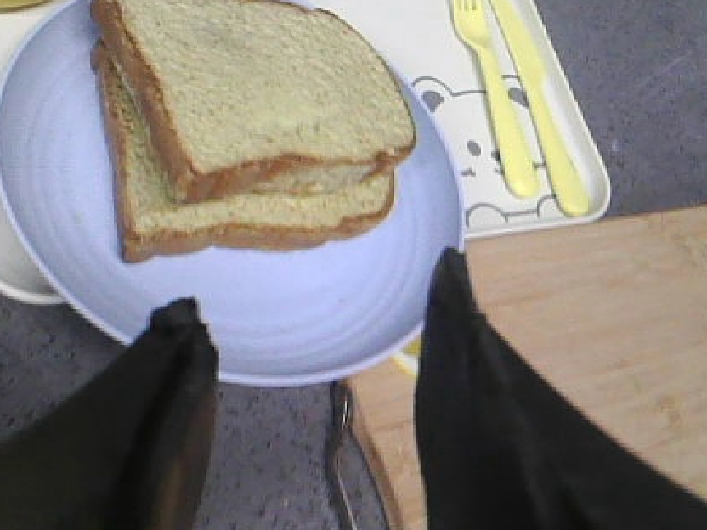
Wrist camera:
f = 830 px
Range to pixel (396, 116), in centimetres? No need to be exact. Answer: I'd say 40 cm.
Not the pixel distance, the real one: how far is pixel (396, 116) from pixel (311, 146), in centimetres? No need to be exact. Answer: 7 cm or so.
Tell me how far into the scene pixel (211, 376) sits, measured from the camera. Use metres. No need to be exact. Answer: 0.11 m.
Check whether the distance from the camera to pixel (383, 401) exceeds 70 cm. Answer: Nope
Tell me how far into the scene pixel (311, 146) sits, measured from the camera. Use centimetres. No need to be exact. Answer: 35 cm or so.
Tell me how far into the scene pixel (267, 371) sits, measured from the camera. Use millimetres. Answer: Depth: 338 mm.
